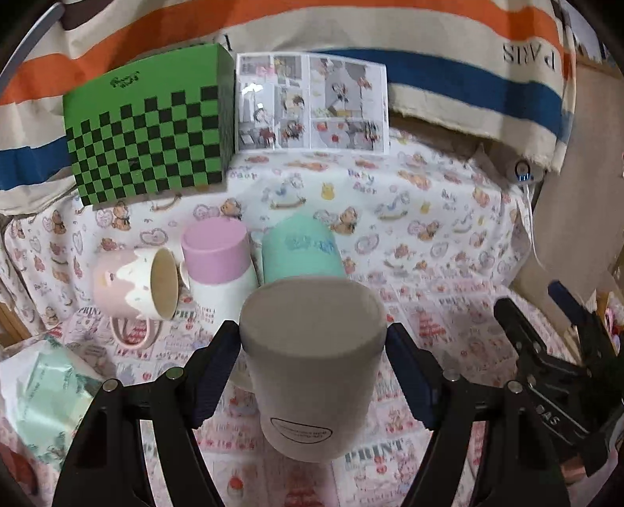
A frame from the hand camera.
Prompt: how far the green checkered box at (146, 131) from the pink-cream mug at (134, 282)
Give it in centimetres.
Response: That's roughly 14.5 centimetres.

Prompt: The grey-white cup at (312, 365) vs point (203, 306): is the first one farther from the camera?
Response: No

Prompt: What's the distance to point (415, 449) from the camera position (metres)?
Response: Roughly 0.146 metres.

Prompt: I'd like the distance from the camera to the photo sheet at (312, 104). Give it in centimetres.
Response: 29.4 centimetres, roughly.

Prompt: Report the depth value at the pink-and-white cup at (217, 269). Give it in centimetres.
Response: Somewhere near 19.8 centimetres.

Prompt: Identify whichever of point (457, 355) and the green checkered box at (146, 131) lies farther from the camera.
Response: Point (457, 355), I'd say.

